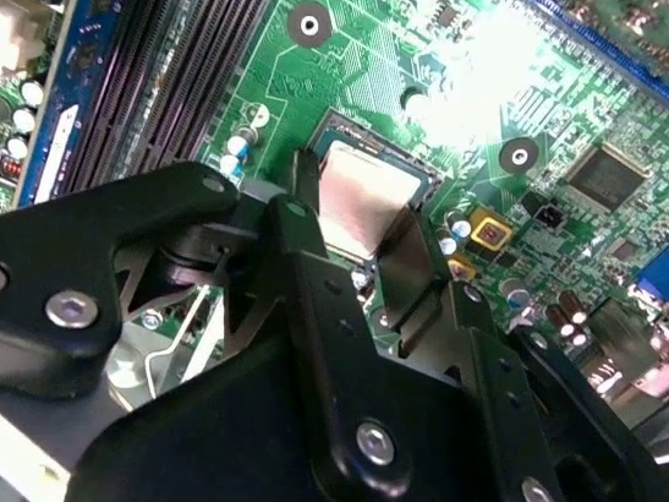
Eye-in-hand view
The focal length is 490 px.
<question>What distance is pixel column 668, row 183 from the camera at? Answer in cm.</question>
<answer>roughly 15.7 cm</answer>
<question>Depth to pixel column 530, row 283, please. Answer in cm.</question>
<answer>roughly 17.7 cm</answer>
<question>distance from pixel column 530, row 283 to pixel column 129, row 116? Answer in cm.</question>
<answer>roughly 14.5 cm</answer>
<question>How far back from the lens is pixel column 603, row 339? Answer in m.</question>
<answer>roughly 0.179 m</answer>
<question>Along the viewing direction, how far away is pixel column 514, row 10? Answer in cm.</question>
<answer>roughly 12.9 cm</answer>
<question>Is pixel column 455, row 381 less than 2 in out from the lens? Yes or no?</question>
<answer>no</answer>
